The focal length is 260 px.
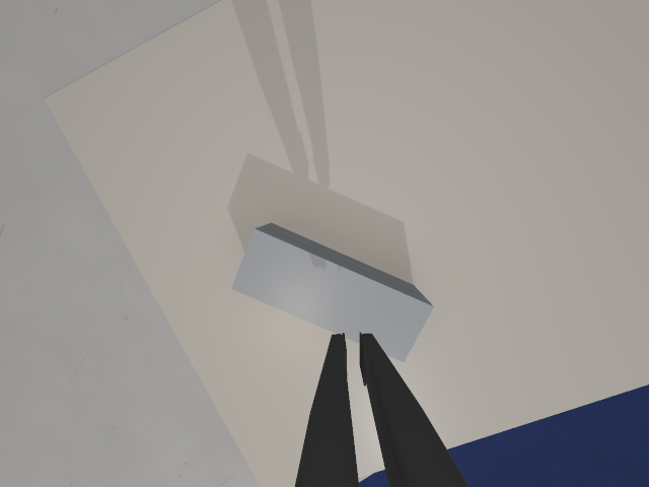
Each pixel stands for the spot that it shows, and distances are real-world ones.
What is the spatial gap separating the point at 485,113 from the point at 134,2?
249mm

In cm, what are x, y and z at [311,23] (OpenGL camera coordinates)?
(-0.8, 14.5, -17.1)

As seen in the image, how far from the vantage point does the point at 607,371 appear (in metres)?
0.203

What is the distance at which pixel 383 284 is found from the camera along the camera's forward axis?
0.512ft

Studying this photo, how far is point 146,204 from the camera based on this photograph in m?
0.195

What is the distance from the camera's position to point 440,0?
166 mm

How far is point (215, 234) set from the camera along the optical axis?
0.645 feet

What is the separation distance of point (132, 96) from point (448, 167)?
0.229 m

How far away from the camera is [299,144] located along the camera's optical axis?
0.184m

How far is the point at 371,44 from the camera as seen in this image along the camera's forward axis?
171 millimetres

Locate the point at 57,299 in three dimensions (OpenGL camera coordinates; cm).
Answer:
(-21.9, -4.6, -21.2)

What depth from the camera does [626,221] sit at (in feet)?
0.603

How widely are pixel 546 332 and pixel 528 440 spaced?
1.531 m

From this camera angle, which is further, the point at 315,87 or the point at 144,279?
the point at 144,279

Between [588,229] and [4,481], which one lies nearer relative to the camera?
[588,229]

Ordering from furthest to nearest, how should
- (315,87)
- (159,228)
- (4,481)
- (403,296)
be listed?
(4,481) → (159,228) → (315,87) → (403,296)

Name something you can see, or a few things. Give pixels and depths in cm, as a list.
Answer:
- block [332, 289]: 15.7 cm

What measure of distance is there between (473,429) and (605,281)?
6.09 inches
